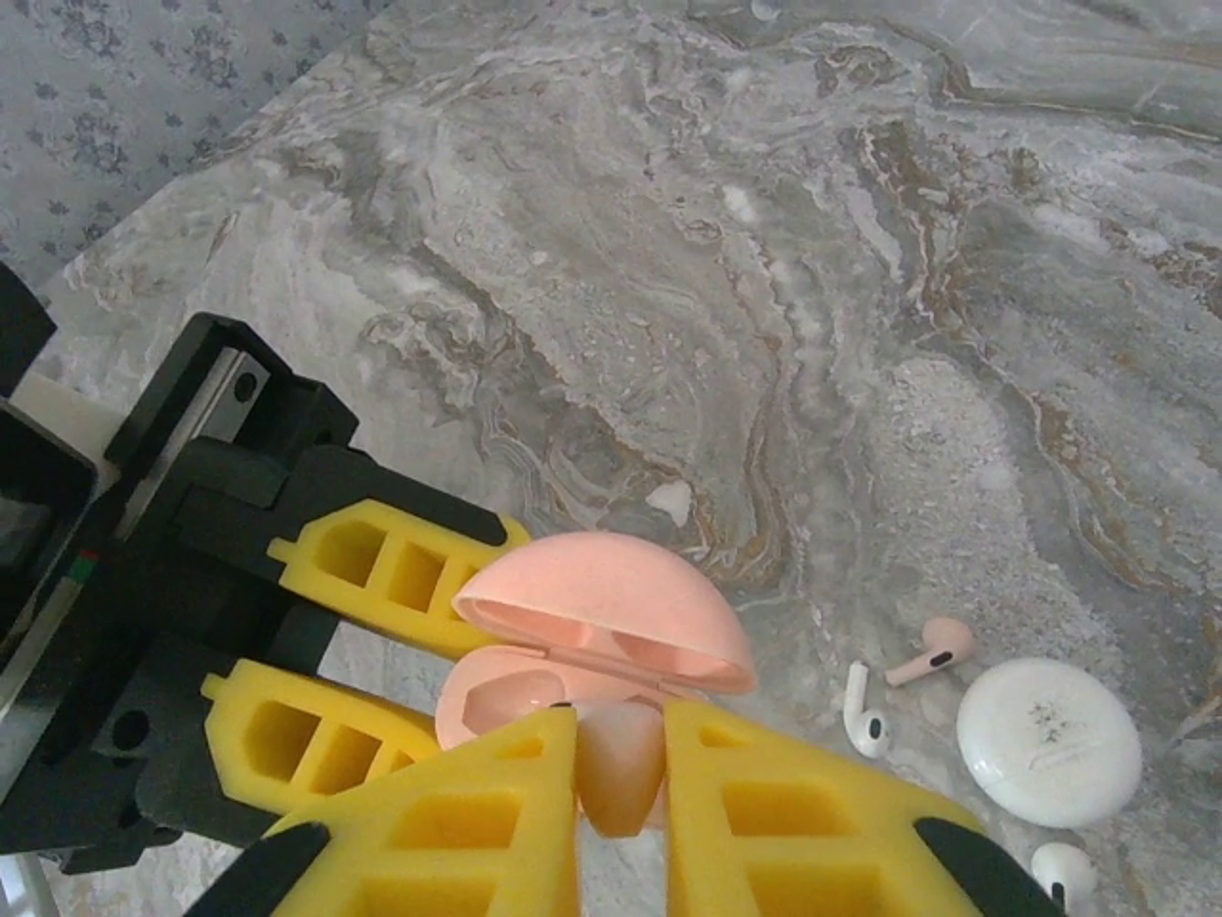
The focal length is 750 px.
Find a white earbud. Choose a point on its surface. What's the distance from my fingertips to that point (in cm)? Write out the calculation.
Where the fingertips would meet: pixel (622, 741), depth ≈ 9.3 cm
White earbud: pixel (867, 726), depth ≈ 24.1 cm
Forward = object depth − fingertip depth = 24.1 − 9.3 = 14.8 cm
Right of the fingertips ≈ 8.1 cm
Down from the fingertips ≈ 5.1 cm
Straight-line distance = √(forward² + right² + down²) = √(14.8² + 8.1² + 5.1²) = 17.6 cm
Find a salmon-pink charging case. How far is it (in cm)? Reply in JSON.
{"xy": [608, 616], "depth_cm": 10.7}
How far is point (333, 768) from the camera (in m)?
0.119
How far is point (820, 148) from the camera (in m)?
0.405
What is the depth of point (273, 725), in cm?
12.1
